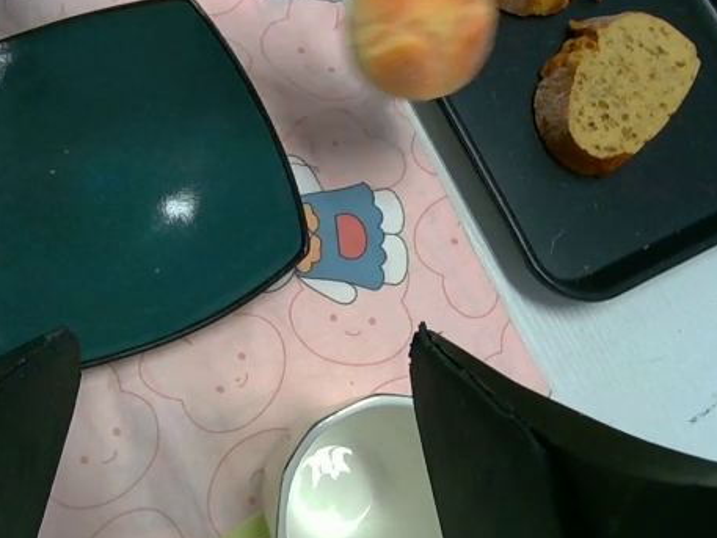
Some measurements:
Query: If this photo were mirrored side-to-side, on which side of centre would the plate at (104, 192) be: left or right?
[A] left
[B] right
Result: B
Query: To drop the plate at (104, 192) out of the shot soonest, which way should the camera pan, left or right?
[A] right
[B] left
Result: A
